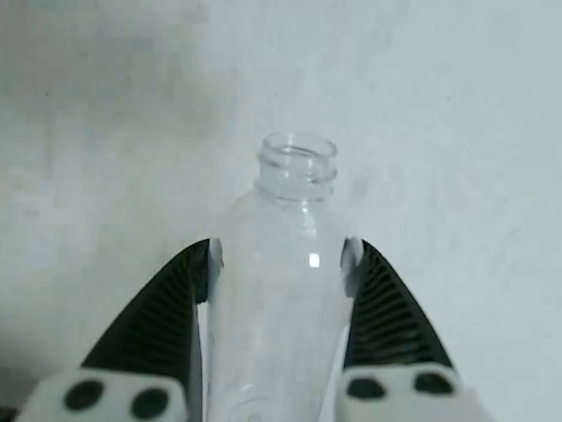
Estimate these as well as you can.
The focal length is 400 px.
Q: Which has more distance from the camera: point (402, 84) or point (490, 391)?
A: Point (490, 391), I'd say.
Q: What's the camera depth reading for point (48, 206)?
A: 18.3 cm, roughly.
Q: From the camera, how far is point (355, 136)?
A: It's 19.7 cm away.
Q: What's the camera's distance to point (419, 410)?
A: Depth: 7.2 cm.
